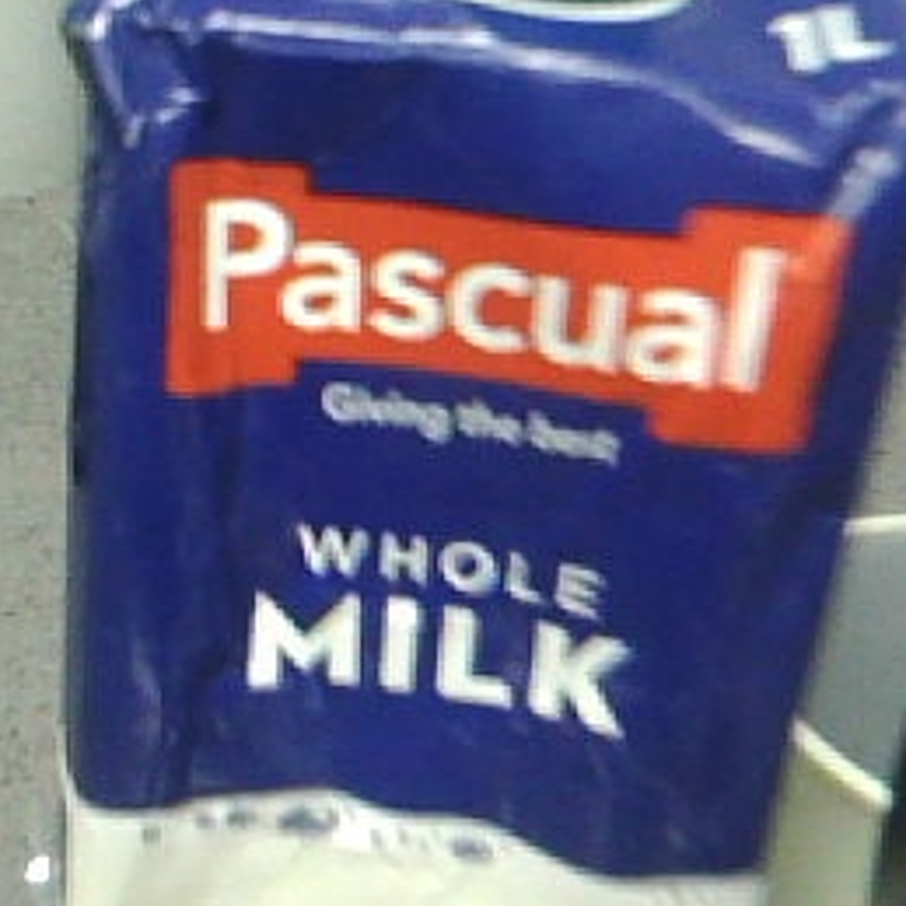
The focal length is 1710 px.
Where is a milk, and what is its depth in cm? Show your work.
Pixel: (498, 515)
Opposite edges: (69, 547), (839, 555)
Apparent size = √((839 − 69)² + (555 − 547)²) = 770 px
Actual size ≈ 6.8 cm
Depth = focal length × actual size ÷ apparent size = 1710 × 6.8 ÷ 770 = 15.1 cm
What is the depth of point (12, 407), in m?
0.48
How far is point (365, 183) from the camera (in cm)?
13.5
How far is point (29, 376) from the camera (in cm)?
50.1
